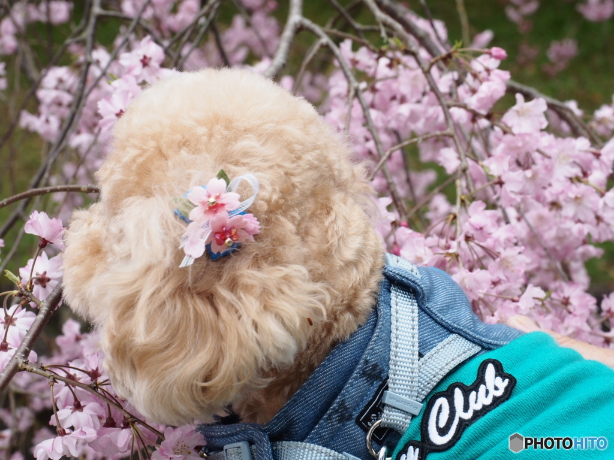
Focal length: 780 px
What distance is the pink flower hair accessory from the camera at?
0.29 m.
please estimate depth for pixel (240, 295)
0.30 m.
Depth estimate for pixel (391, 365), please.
0.33 m.
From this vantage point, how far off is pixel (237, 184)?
0.30 m.
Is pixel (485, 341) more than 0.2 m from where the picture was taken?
Yes.
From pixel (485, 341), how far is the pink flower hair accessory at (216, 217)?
0.13 m.
